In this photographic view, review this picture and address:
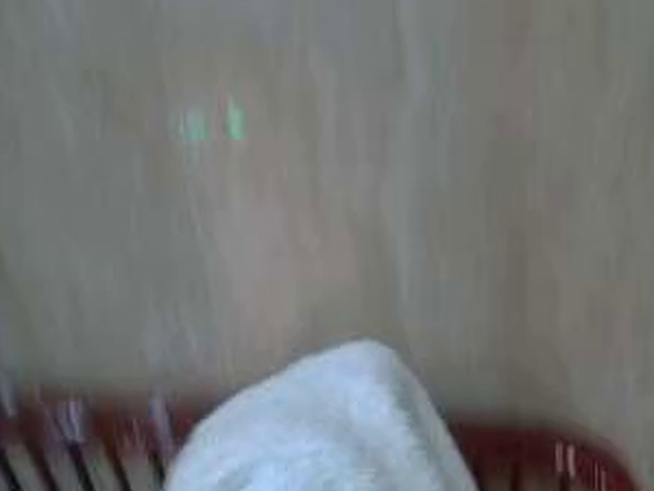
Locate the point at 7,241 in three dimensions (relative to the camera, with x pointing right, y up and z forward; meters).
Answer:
(-0.109, 0.001, 0.276)

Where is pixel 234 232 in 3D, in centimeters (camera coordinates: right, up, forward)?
(-3.0, 0.3, 25.5)

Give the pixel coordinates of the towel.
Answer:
(312, 452)

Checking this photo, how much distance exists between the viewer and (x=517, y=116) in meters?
0.211

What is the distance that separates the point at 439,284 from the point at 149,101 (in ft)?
0.341

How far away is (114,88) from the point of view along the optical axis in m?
0.235

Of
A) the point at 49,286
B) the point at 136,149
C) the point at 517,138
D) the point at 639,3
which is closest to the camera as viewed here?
the point at 639,3

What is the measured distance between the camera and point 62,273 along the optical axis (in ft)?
0.918

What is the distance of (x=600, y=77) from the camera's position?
0.649 feet

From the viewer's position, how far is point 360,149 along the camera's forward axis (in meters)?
0.228

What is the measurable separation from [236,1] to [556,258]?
0.119 metres

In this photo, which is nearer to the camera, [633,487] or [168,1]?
[168,1]

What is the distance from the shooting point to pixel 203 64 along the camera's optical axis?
22.3 cm

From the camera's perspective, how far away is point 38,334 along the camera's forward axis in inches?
11.74

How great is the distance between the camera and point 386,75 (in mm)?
213

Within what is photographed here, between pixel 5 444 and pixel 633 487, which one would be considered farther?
pixel 5 444

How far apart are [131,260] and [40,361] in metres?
0.063
